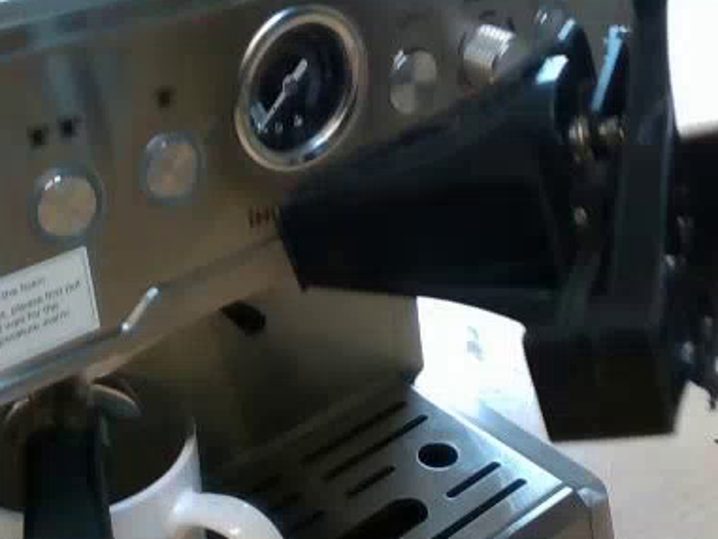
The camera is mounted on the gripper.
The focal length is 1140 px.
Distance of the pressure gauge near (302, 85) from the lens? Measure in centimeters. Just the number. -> 31.4
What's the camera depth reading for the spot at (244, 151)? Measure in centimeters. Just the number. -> 30.7
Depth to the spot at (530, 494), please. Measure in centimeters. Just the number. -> 50.1
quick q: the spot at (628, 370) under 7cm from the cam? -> No
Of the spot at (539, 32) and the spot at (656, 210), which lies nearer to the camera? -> spot at (656, 210)
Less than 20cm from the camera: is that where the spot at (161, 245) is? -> No
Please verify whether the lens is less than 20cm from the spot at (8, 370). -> No
